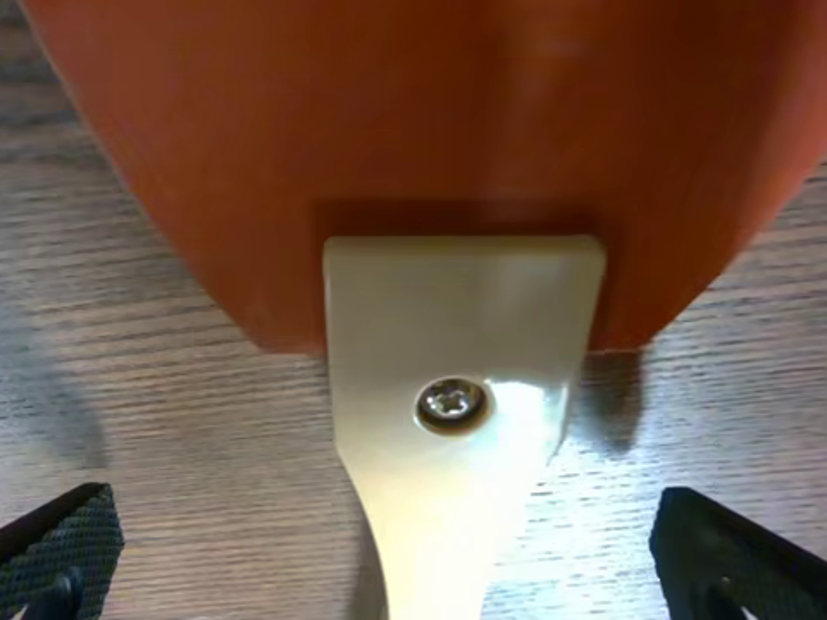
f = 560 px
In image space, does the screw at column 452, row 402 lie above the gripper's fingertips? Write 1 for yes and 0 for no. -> 1.
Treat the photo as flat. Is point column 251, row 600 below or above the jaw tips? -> Below.
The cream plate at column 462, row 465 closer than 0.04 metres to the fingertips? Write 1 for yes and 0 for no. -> 1
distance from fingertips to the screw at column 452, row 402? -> About 3 centimetres.
